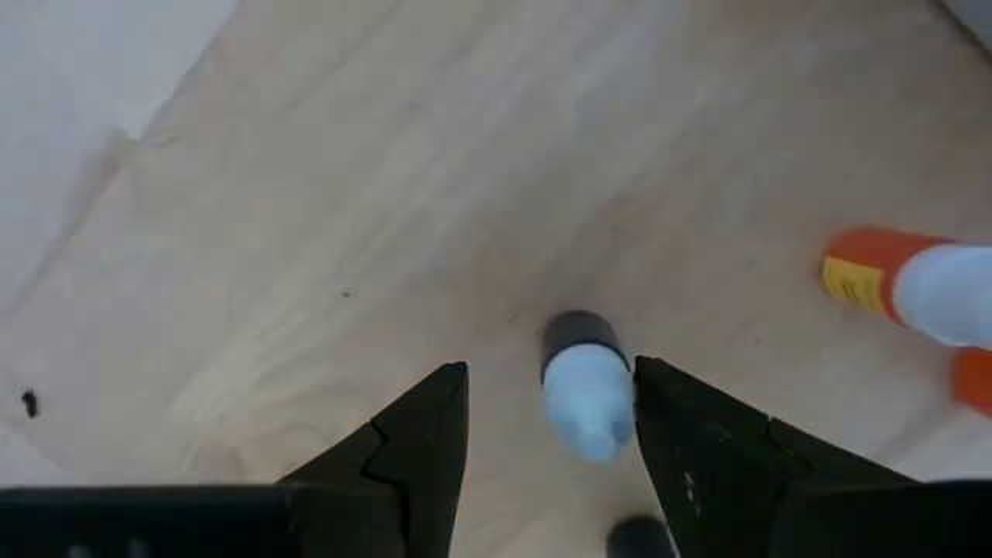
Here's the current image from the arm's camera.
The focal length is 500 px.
Prompt: Moving sideways at a steady speed, the orange bottle seen at (909,287) would exit the picture quickest by heading which way, right or left?
[A] right [B] left
Response: A

Prompt: If this photo were rotated a quarter turn clockwise, would the orange bottle seen at (909,287) end up above or below the tiny food coloring bottle seen at (586,386)?
[A] above [B] below
Response: B

